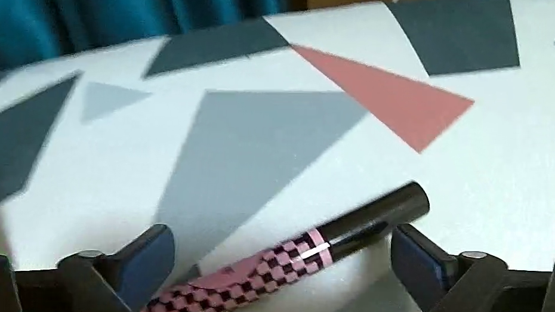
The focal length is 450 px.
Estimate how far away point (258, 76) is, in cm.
29.0
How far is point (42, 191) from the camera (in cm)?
23.9
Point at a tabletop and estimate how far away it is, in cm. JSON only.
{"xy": [482, 163], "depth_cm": 19.9}
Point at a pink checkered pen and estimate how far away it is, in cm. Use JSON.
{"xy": [267, 268], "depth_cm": 16.1}
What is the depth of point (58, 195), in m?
0.23
